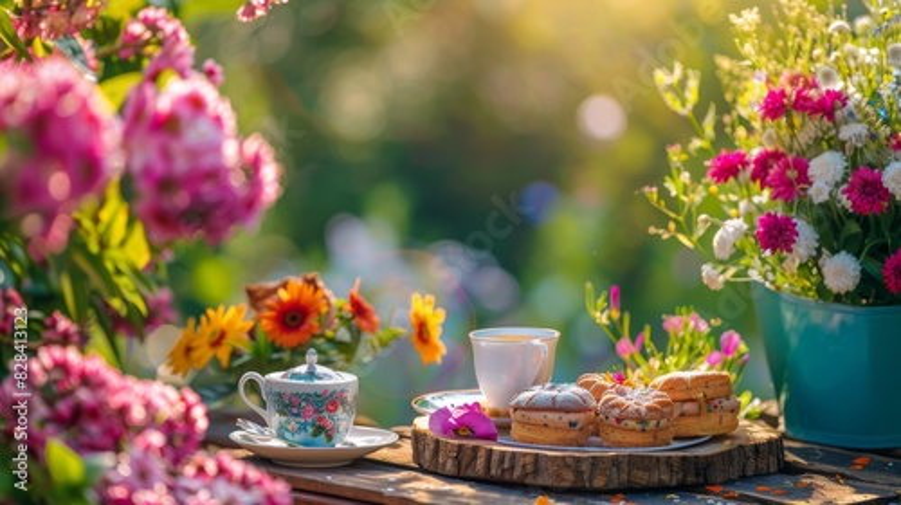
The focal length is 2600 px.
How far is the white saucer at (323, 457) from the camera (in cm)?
227.9
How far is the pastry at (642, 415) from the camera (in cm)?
222.3
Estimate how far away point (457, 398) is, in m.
2.422
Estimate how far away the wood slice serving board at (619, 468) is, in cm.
221.2
